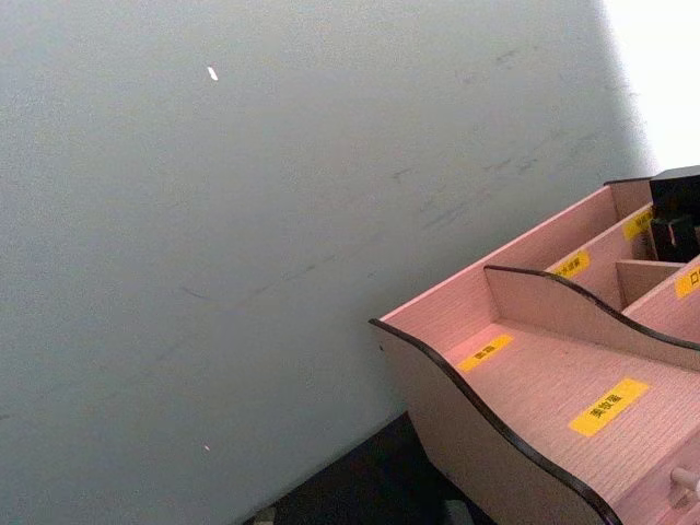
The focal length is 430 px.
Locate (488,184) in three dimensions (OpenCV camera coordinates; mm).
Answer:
(136, -71, 429)

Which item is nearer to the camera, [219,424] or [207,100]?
[207,100]

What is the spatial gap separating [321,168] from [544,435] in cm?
25.9

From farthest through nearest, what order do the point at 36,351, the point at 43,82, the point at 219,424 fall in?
1. the point at 219,424
2. the point at 36,351
3. the point at 43,82

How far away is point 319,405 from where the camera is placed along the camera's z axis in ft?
1.365

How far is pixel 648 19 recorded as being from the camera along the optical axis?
45.6cm

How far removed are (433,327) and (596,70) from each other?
326mm

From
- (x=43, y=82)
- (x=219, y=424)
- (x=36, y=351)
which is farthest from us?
(x=219, y=424)

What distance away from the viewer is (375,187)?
390 mm

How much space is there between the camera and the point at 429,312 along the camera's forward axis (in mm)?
366

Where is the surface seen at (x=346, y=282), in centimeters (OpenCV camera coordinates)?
(-0.5, 2.5, 39.9)

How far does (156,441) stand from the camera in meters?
0.370

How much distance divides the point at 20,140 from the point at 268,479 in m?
0.352

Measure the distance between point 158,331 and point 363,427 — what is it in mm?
221

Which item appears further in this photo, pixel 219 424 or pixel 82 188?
pixel 219 424

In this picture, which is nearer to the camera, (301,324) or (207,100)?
(207,100)

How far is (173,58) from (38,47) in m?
0.084

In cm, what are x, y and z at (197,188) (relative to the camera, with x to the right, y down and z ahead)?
(-12.2, -5.3, 34.0)

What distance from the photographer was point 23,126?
0.966 ft

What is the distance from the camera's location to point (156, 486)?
0.378 m

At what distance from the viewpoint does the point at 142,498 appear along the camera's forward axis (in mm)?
376

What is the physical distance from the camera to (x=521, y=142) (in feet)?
1.420

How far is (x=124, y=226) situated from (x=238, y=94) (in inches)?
5.33
